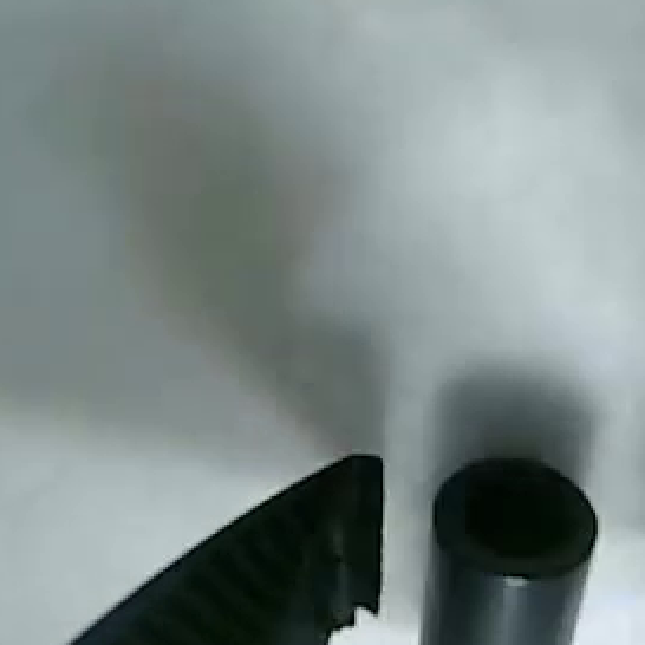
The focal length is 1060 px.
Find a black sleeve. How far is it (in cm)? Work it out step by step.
Location: (502, 603)
Opposite edges: (423, 603), (578, 619)
Size in pixels = sqrt((578 - 423)^2 + (619 - 603)^2) = 156 px
Physical size ≈ 1.9 cm
Depth = focal length * physical size / size in pixels = 1060 * 1.9 / 156 = 12.9 cm
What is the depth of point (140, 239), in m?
0.118
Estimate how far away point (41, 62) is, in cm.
10.7
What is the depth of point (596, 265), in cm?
11.3
